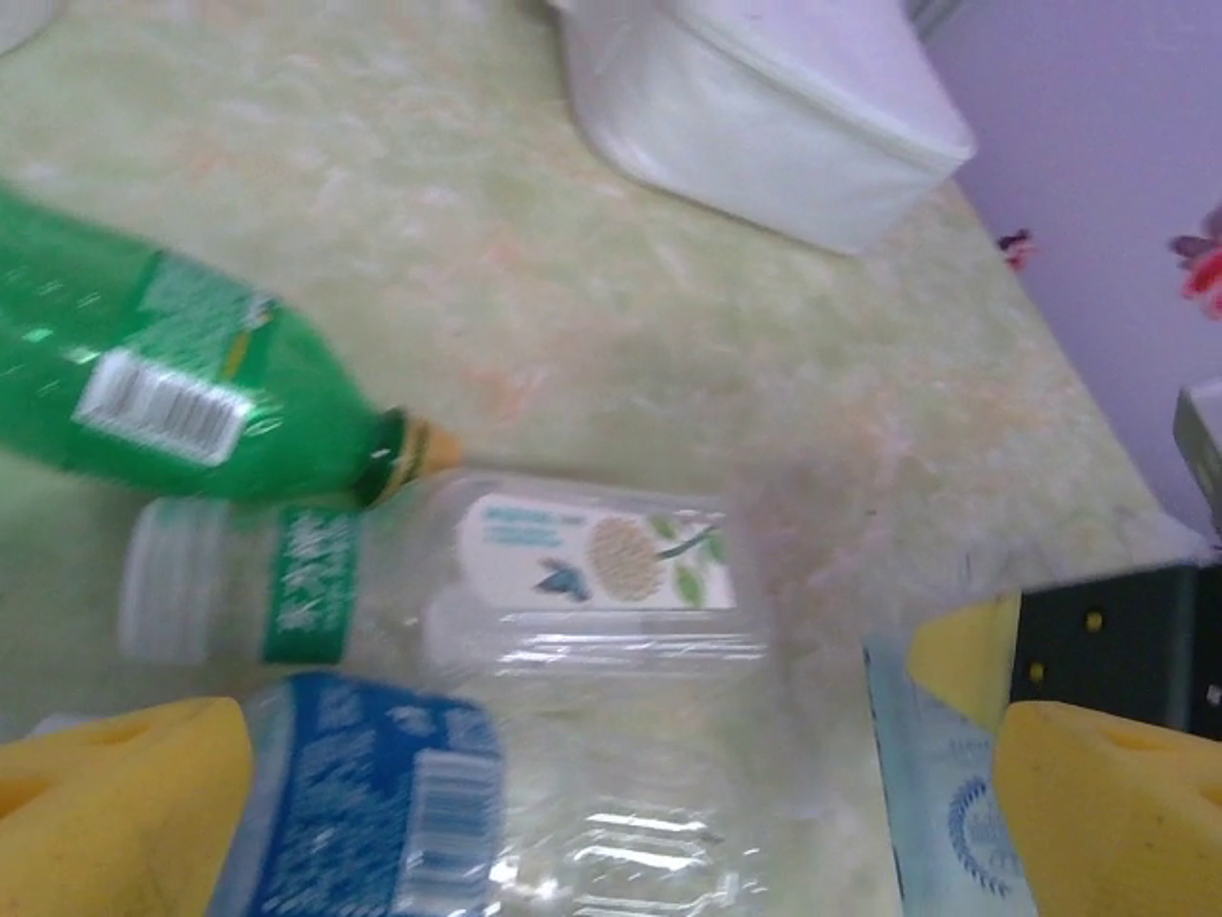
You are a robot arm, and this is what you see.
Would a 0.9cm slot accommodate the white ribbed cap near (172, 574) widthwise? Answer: No.
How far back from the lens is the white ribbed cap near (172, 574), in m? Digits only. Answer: 0.167
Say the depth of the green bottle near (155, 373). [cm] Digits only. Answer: 16.7
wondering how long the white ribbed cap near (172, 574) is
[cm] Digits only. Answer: 3.8
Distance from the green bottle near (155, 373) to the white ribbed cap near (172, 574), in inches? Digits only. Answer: 1.8
